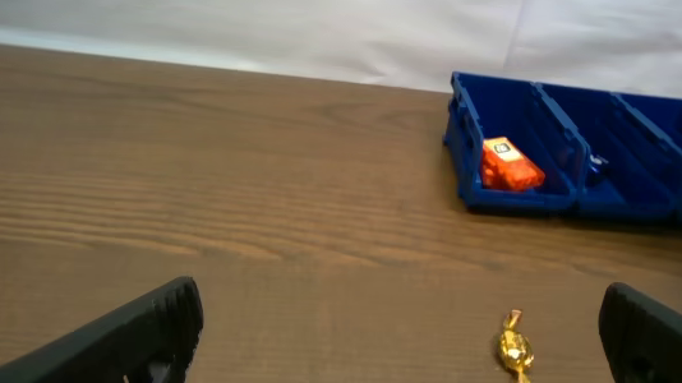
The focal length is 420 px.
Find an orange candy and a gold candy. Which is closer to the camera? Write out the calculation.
Orange candy: pixel (510, 172), depth ≈ 38.5 cm
Gold candy: pixel (516, 352), depth ≈ 26.3 cm
Comparison: 26.3 < 38.5
Closer to the camera: gold candy
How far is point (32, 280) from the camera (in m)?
0.273
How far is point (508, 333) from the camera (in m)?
0.274
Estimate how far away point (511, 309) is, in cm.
30.5
